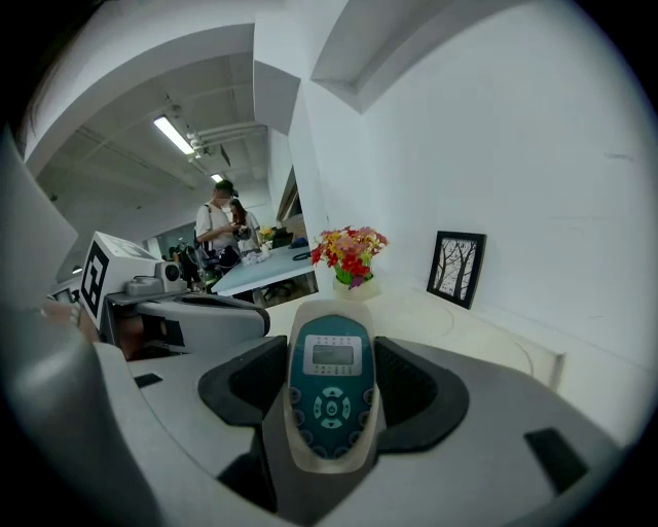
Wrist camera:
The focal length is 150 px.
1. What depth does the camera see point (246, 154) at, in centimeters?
Approx. 309.4 cm
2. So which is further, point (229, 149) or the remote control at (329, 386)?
Point (229, 149)
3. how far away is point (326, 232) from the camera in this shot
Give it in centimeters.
Approx. 32.8 cm
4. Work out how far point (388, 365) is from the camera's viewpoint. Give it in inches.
Approx. 2.9 in
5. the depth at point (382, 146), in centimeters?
Approx. 39.8 cm
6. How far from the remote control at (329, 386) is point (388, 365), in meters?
Approx. 0.035 m
